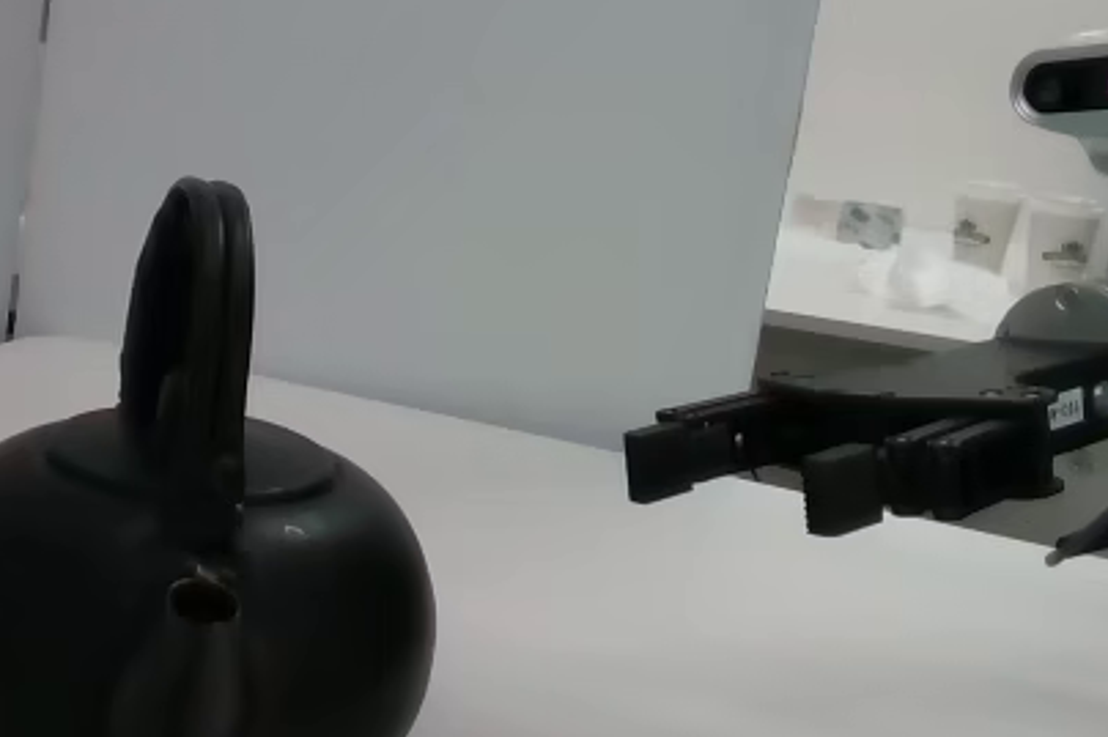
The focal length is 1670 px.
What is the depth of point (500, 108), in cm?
86.5
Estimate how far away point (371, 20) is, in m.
0.87
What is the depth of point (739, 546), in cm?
72.0
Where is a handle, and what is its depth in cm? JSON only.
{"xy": [193, 305], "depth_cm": 37.7}
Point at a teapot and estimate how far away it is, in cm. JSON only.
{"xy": [119, 697], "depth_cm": 35.7}
